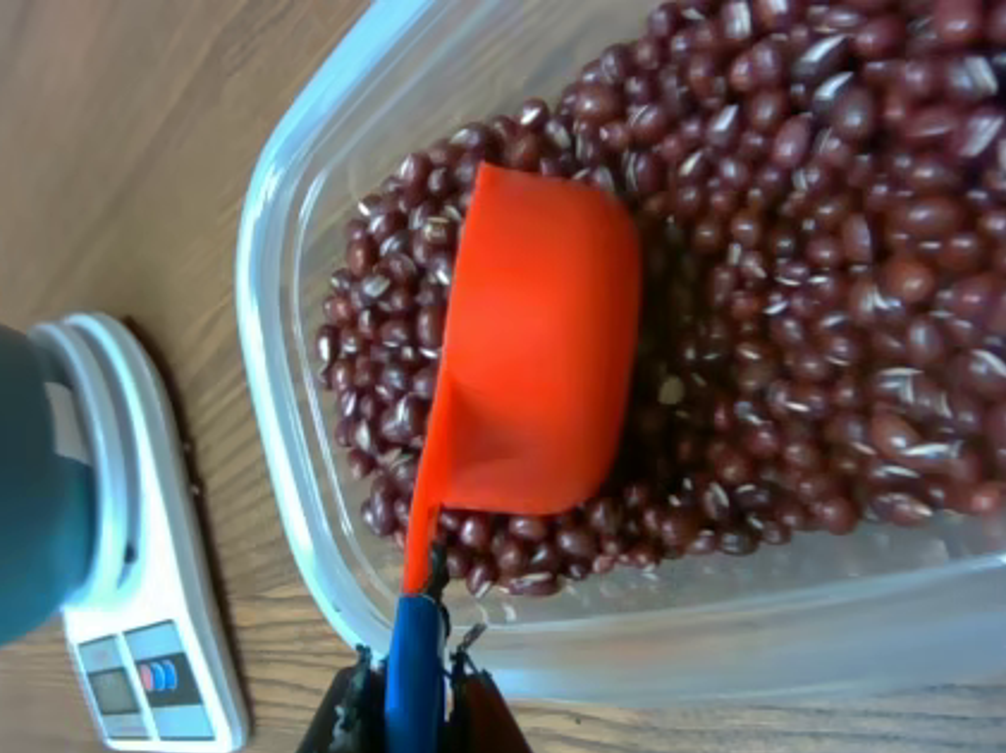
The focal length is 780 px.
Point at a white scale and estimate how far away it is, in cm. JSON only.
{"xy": [142, 613], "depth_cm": 35.8}
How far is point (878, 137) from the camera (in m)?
0.11
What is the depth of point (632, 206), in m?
0.14
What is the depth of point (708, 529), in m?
0.14
